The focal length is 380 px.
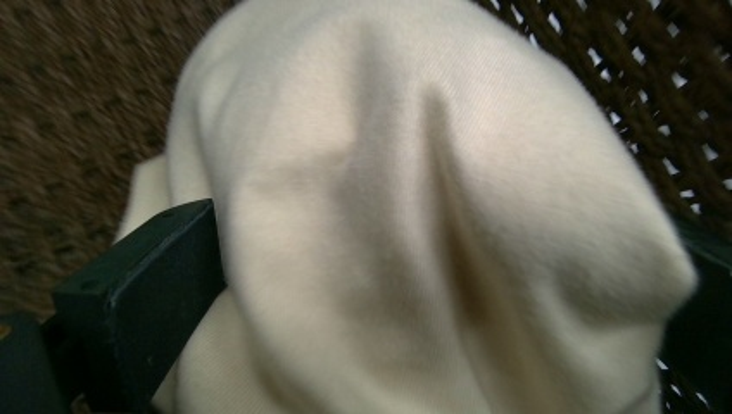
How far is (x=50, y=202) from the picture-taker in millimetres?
141

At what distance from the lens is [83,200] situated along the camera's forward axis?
0.470 feet

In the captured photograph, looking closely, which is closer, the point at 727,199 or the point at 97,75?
the point at 727,199

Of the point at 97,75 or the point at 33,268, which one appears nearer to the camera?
the point at 33,268

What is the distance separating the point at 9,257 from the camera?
133 mm

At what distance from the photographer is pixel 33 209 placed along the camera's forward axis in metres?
0.139

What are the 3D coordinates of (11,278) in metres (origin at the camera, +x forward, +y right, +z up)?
(0.131, -0.125, -0.025)

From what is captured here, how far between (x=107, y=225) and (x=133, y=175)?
2.2 cm

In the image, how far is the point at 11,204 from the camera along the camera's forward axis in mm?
137

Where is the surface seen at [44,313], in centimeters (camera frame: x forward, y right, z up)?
(13.1, -11.3, -3.7)

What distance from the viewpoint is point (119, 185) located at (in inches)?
5.80

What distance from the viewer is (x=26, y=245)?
13.5 cm

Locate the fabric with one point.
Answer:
(415, 214)

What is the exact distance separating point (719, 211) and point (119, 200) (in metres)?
0.207

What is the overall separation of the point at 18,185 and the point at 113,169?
0.032 m

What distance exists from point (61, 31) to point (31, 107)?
3.6 centimetres

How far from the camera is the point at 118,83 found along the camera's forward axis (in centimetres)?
15.7
